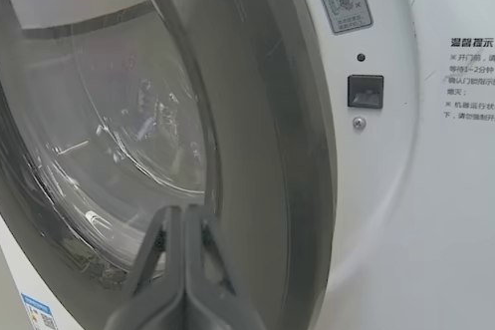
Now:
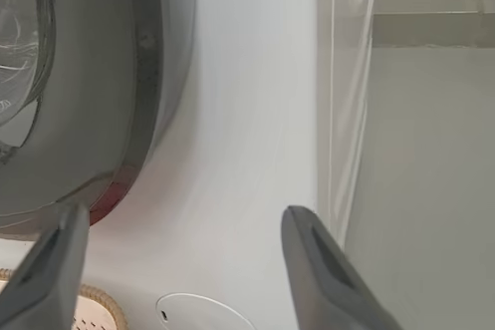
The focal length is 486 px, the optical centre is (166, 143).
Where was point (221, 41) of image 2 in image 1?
[426, 216]
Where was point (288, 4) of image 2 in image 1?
out of view
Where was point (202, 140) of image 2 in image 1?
[385, 295]
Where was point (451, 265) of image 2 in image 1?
out of view
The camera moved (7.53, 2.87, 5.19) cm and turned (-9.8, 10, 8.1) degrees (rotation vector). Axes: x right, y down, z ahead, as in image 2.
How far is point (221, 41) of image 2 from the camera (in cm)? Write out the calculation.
Match in image 1: (426, 216)
Lens distortion: small
Without the rotation = (426, 216) rotated by (9.8, -10, -8.1) degrees = (326, 101)
Parallax in x = 326 − 221 = 105 px
Pixels from centre = 326 − 166 = 160 px
Depth = (focal length × move right − pixels from centre × move ahead) ÷ parallax = (486 × 7.53 − 160 × 5.19) ÷ 105 = (3659.58 − 830.4) ÷ 105 = 2829.18 ÷ 105 = 26.9 cm
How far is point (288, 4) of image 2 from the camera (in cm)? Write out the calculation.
Match in image 1: out of view, so can't triangulate
Depth by eye ≈ 24.0 cm
